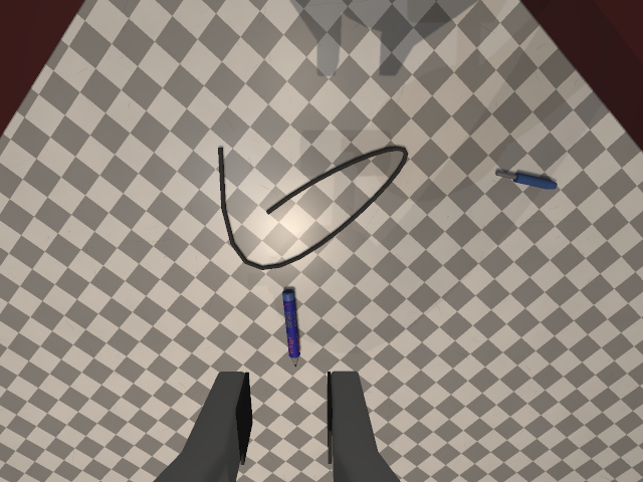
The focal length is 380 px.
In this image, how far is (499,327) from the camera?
385mm

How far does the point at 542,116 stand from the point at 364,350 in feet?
0.879

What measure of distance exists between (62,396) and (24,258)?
158mm

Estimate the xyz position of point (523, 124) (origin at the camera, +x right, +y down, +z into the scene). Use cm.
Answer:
(17.0, -9.8, 32.1)

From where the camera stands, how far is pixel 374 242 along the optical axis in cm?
35.4

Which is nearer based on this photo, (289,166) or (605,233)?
(289,166)

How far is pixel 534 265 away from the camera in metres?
0.363

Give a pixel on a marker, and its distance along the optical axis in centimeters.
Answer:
(291,324), 36.9 centimeters

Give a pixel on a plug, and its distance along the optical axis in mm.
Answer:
(528, 180), 328 mm

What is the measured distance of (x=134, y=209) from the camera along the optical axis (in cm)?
34.2

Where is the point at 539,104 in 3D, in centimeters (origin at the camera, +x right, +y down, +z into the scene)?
(18.0, -11.2, 31.6)

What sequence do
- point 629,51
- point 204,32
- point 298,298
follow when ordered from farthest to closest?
point 629,51
point 298,298
point 204,32

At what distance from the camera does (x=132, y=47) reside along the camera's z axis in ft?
0.984

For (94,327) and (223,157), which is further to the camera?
(94,327)

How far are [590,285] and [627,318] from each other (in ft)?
0.193

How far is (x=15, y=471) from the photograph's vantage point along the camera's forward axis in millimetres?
442

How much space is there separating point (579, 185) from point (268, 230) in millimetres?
279

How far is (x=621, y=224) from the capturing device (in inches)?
13.81

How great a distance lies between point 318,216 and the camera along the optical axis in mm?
346
